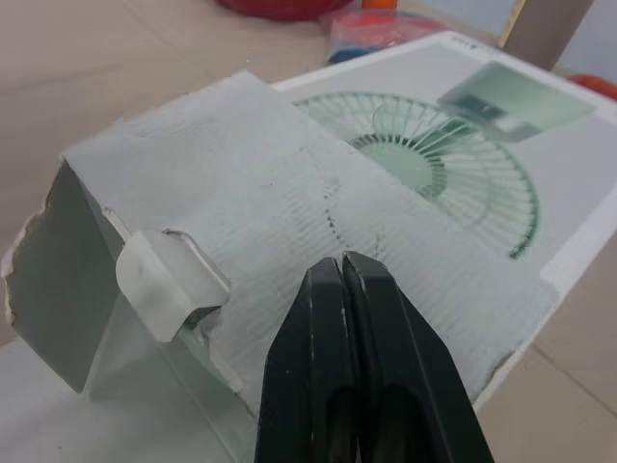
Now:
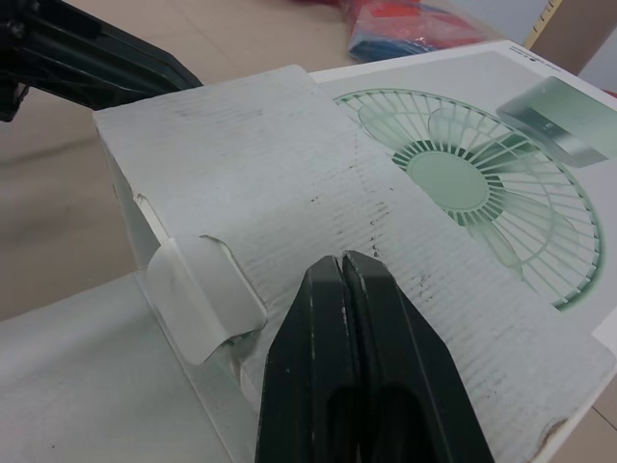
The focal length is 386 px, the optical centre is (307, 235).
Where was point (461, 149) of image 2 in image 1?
[404, 139]
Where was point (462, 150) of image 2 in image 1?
[405, 139]
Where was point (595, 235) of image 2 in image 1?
[530, 201]
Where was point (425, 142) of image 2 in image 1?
[371, 135]
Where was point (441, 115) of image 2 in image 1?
[384, 111]
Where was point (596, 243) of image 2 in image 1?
[531, 207]
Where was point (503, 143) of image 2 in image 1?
[444, 129]
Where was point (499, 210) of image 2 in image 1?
[442, 187]
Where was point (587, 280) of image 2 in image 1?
[525, 238]
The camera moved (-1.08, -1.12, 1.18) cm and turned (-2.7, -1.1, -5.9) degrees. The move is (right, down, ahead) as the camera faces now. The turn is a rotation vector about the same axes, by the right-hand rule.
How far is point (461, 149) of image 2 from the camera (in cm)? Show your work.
In image 1: (404, 139)
Lens distortion: small
Without the rotation = (404, 139) rotated by (2.7, 1.1, 5.9) degrees = (424, 130)
Parallax in x = 424 − 461 = -37 px
Pixels from centre = 424 − 307 = 117 px
Depth = (focal length × move right − pixels from centre × move ahead) ÷ parallax = (386 × (-1.08) − 117 × 1.18) ÷ (-37) = (-416.88 − 138.06) ÷ (-37) = -554.94 ÷ (-37) = 15.0 cm
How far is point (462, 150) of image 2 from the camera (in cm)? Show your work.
In image 1: (405, 139)
Lens distortion: small
Without the rotation = (405, 139) rotated by (2.7, 1.1, 5.9) degrees = (425, 130)
Parallax in x = 425 − 462 = -37 px
Pixels from centre = 425 − 307 = 118 px
Depth = (focal length × move right − pixels from centre × move ahead) ÷ parallax = (386 × (-1.08) − 118 × 1.18) ÷ (-37) = (-416.88 − 139.24) ÷ (-37) = -556.12 ÷ (-37) = 15.0 cm
